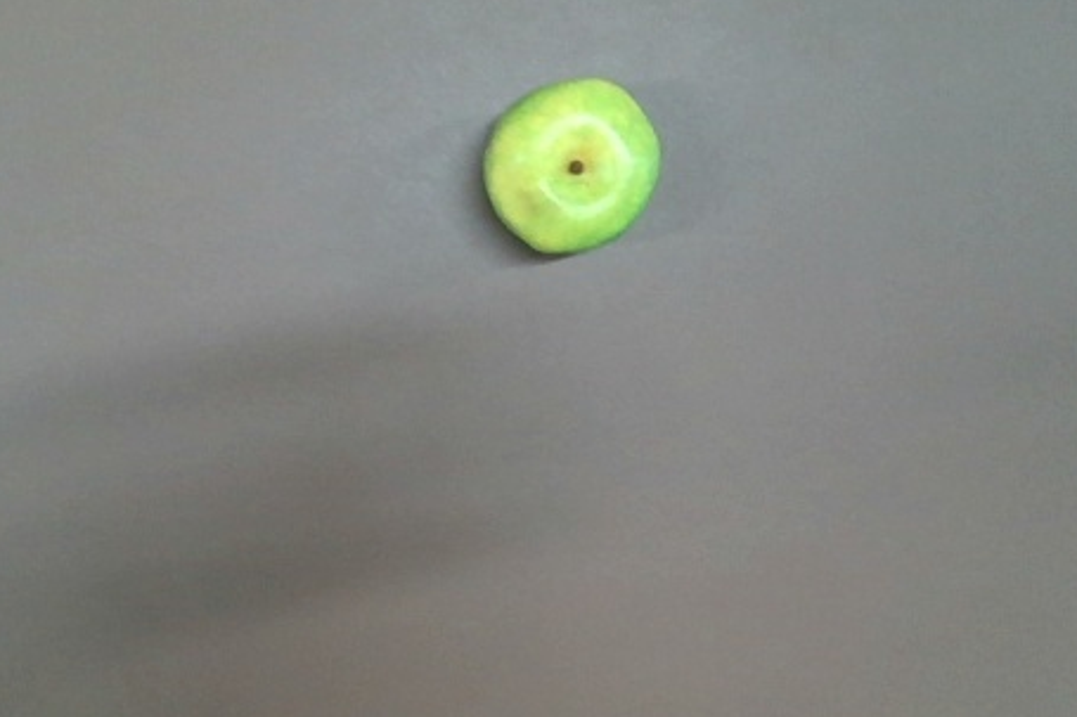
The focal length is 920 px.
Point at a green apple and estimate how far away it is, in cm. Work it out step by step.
Location: (571, 154)
Opposite edges: (500, 214), (645, 116)
Size in pixels = sqrt((645 - 500)^2 + (214 - 116)^2) = 175 px
Real size: about 7.8 cm
Distance = focal length * real size / size in pixels = 920 * 7.8 / 175 = 41.0 cm
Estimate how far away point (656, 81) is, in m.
0.463
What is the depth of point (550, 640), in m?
0.536
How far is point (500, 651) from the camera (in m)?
0.536
